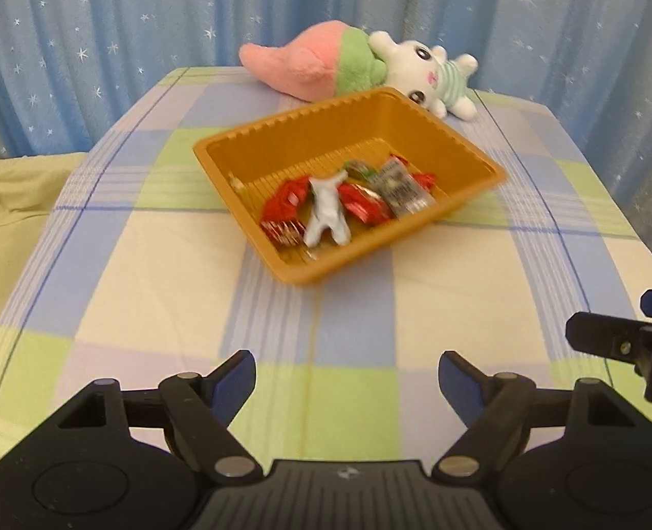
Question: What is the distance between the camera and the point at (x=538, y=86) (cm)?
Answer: I'd say 67.7 cm.

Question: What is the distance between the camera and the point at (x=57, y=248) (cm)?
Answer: I'd say 36.9 cm.

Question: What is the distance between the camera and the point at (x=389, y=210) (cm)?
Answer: I'd say 39.3 cm.

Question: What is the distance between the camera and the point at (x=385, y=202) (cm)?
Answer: I'd say 40.3 cm.

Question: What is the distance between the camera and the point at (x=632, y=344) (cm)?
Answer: I'd say 12.2 cm.

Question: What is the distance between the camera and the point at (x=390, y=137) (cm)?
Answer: I'd say 48.7 cm.

